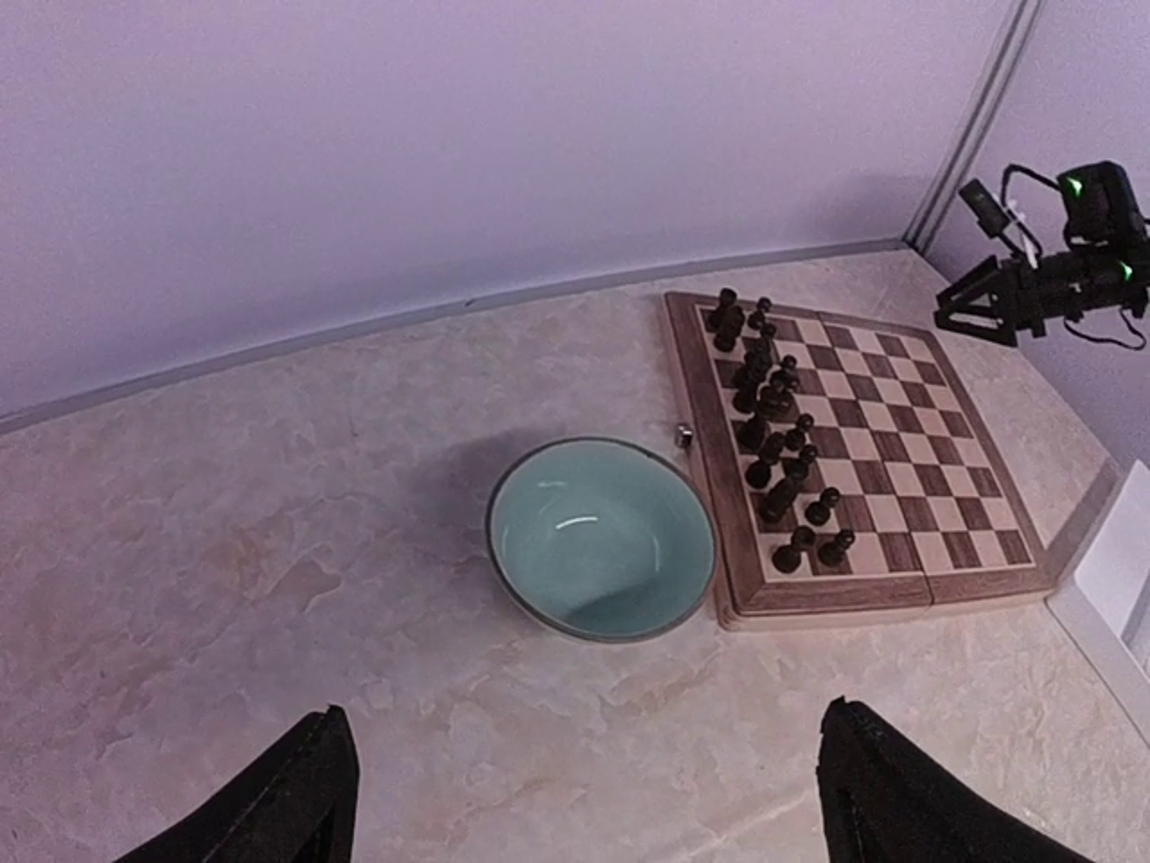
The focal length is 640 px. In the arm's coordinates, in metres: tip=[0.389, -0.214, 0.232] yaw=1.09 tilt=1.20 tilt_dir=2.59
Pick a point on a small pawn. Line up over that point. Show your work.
Small pawn: pixel (787, 556)
Where the gripper would land: (508, 850)
Gap right in the picture ≈ 0.157 m
Gap up in the picture ≈ 0.158 m
Picture right, in the arm's axes = (cos(yaw), sin(yaw)) = (cos(1.09), sin(1.09)) = (0.462, 0.887)
Picture up, in the arm's axes = (-sin(yaw), cos(yaw)) = (-0.887, 0.462)
Move = gap right × picture right + gap up × picture up = 0.157 × (0.462, 0.887) + 0.158 × (-0.887, 0.462) = (-0.068, 0.212) m
New position = tip + move = (0.389, -0.214) + (-0.068, 0.212) = (0.321, -0.002) m
Length of the move = √((-0.068)² + 0.212²) = 0.223 m
Lined up before the move (within 0.02 m)? 0.223 ≥ 0.02, so no
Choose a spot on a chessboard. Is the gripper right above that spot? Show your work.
Chessboard: pixel (931, 511)
Where the gripper would land: (508, 850)
Gap right in the picture ≈ 0.290 m
Gap up in the picture ≈ 0.202 m
Picture right, in the arm's axes = (cos(yaw), sin(yaw)) = (cos(1.09), sin(1.09)) = (0.462, 0.887)
Picture up, in the arm's axes = (-sin(yaw), cos(yaw)) = (-0.887, 0.462)
Move = gap right × picture right + gap up × picture up = 0.290 × (0.462, 0.887) + 0.202 × (-0.887, 0.462) = (-0.045, 0.351) m
New position = tip + move = (0.389, -0.214) + (-0.045, 0.351) = (0.344, 0.137) m
Length of the move = √((-0.045)² + 0.351²) = 0.354 m
Lined up (within 0.02 m)? 0.354 ≥ 0.02, so no
